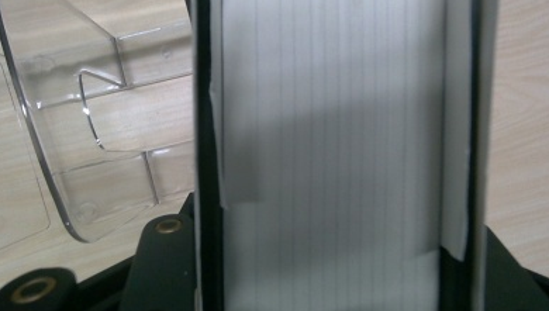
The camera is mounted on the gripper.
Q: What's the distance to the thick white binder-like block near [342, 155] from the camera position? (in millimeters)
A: 61 mm
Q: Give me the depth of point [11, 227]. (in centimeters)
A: 24.5 cm
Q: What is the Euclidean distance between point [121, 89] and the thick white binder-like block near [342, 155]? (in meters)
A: 0.241 m
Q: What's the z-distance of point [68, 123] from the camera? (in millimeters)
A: 246 mm
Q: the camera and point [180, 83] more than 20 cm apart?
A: Yep
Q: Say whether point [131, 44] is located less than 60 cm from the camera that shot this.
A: Yep
